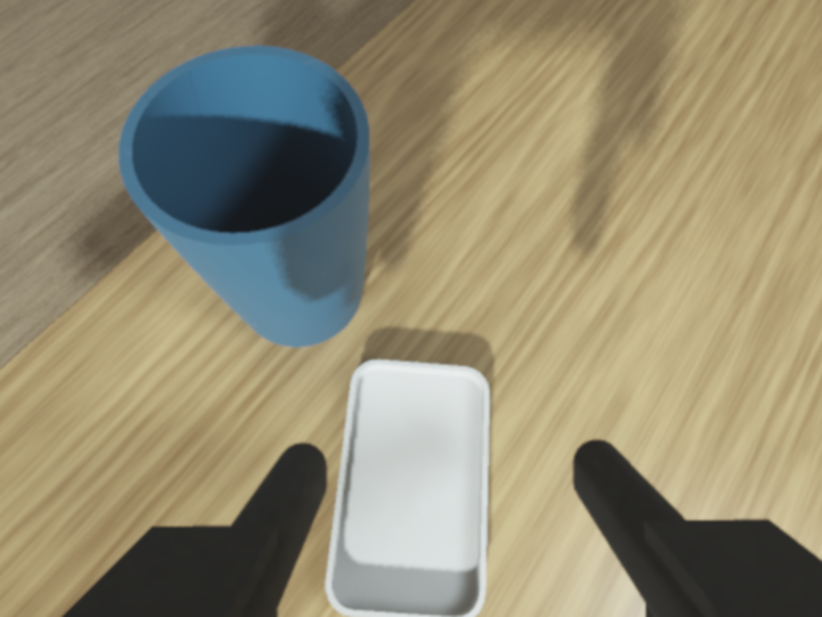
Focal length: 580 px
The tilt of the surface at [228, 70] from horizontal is 88°.
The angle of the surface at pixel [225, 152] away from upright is 3°.
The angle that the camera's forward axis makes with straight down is 21°.
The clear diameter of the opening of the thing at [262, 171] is 6 centimeters.
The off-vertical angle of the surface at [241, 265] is 2°.
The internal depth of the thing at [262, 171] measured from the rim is 10 centimeters.
